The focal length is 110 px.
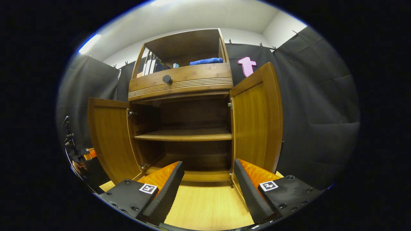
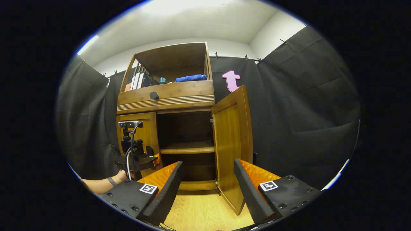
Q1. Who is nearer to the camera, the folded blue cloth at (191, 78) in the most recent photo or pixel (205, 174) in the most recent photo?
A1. The folded blue cloth at (191, 78) in the most recent photo

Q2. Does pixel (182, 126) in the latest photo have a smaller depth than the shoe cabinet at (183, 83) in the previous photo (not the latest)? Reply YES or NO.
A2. NO

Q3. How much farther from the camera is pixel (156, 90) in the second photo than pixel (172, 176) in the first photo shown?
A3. 0.367 m

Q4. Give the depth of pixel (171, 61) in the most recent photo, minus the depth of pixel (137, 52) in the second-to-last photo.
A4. -0.181 m

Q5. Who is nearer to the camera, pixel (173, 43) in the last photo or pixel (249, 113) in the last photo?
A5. Pixel (249, 113) in the last photo

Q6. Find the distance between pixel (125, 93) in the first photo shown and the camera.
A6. Roughly 0.912 m

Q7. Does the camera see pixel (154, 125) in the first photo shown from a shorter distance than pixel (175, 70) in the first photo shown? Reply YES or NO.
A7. NO

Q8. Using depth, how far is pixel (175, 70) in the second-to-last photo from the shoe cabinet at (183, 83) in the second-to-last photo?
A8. Roughly 0.096 m

